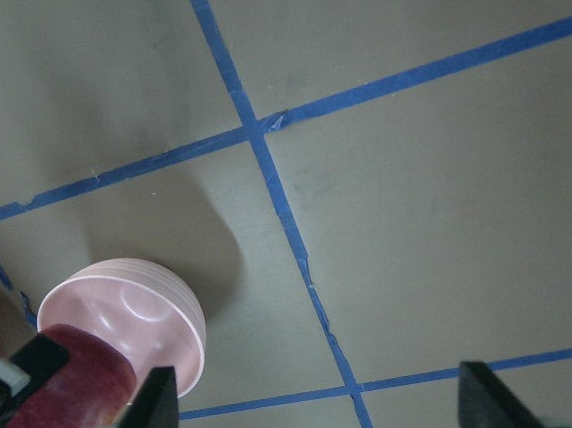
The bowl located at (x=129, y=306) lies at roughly 37 cm from the camera.
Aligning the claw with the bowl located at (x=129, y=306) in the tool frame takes 14 cm left and 4 cm down.
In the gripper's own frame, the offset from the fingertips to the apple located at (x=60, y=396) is 13 cm left, 5 cm down and 8 cm forward.
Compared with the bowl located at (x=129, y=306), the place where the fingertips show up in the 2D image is lower.
